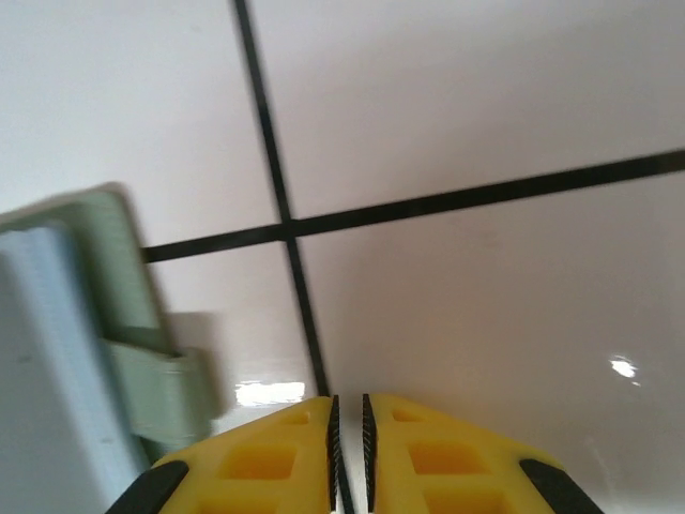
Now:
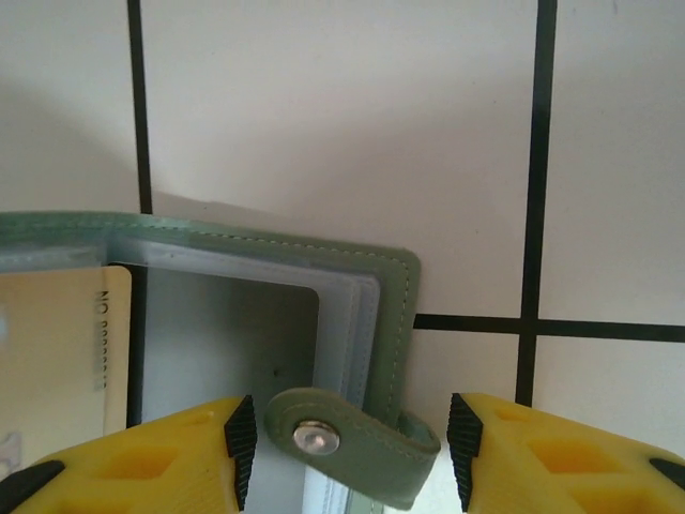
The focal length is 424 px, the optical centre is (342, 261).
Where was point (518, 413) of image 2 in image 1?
on the gripper
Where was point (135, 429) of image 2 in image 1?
on the gripper
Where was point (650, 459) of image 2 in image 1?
on the gripper
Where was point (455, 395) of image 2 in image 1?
on the gripper
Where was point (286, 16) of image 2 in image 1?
out of view
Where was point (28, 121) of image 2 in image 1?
out of view
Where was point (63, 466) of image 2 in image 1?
on the gripper
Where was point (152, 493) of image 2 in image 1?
on the gripper
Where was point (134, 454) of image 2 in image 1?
on the gripper
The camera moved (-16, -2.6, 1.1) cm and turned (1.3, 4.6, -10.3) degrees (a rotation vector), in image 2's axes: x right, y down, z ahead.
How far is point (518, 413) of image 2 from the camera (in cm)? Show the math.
In image 1: it moves with the camera, so can't triangulate
Depth ≈ 7.8 cm
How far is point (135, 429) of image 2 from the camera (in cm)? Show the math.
In image 1: it moves with the camera, so can't triangulate
Depth ≈ 7.4 cm
